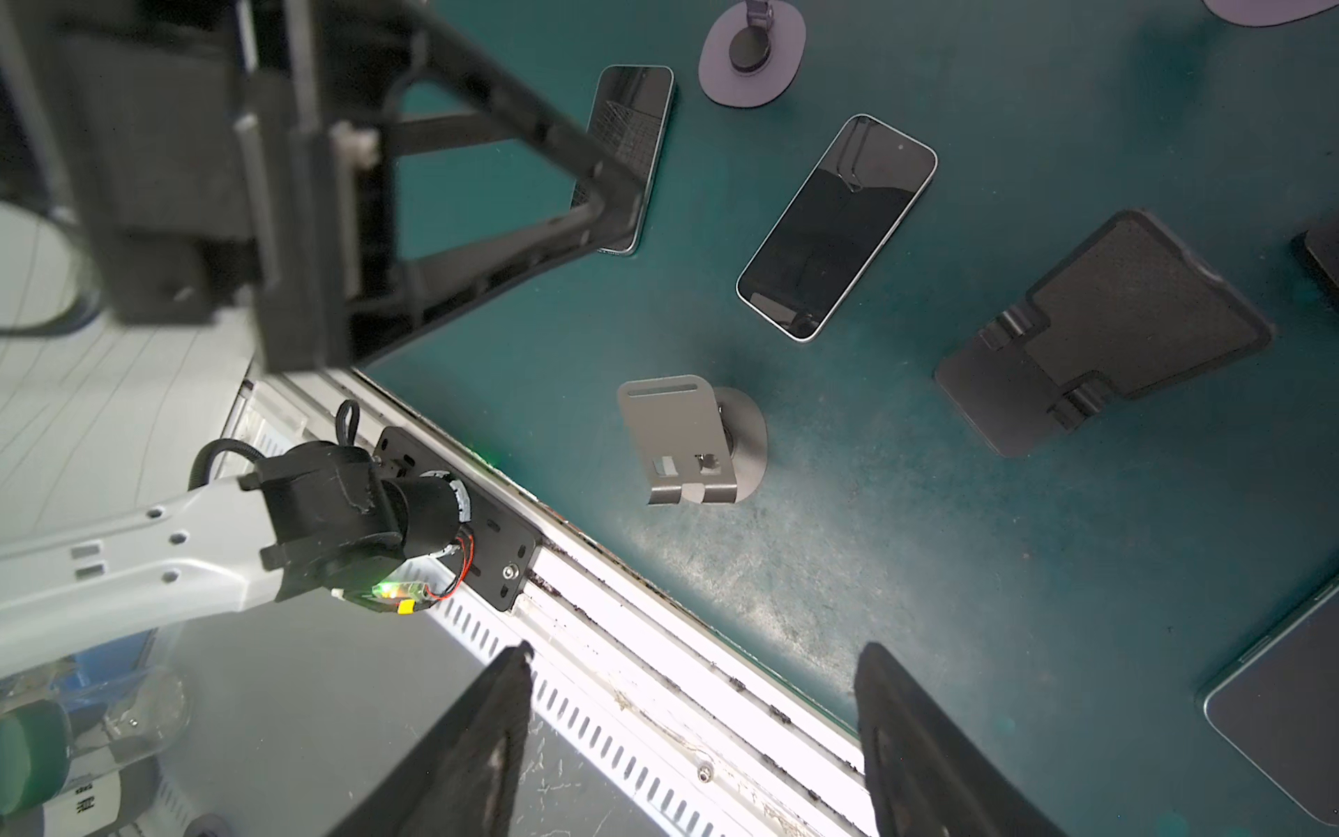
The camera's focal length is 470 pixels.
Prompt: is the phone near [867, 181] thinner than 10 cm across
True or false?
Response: true

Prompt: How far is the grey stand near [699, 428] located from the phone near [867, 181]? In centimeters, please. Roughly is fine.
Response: about 21 cm

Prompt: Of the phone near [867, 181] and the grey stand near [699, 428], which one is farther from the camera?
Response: the phone

